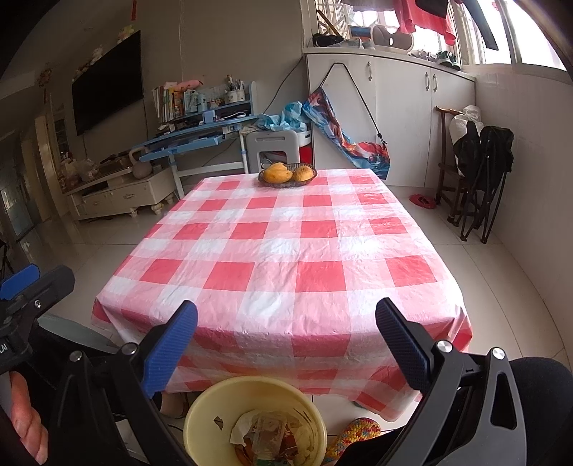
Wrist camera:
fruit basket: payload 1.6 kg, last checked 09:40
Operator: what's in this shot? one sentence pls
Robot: A room with a table under a red-and-white checked cloth, a basket of yellow-orange fruit at its far end, an open bin in front, white cupboards and a blue desk behind, and black gripper parts at the edges.
Operator: Where along the depth axis is the point at pixel column 273, row 148, counting from the camera? Tell me briefly.
Robot: Depth: 123.7 centimeters.
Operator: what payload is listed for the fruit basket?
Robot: 1.6 kg
